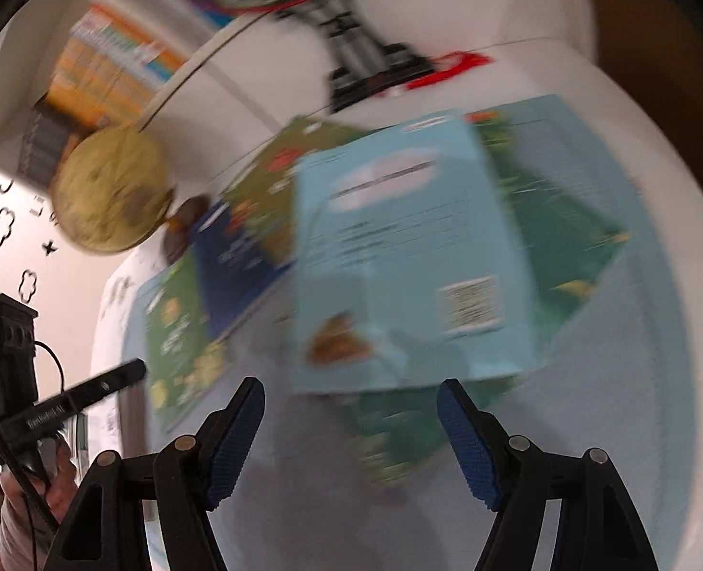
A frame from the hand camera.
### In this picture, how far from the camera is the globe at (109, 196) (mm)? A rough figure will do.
About 269 mm.

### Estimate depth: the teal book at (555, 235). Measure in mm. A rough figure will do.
About 160 mm.

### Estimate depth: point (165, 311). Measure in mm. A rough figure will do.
About 383 mm.

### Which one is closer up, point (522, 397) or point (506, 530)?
Point (506, 530).

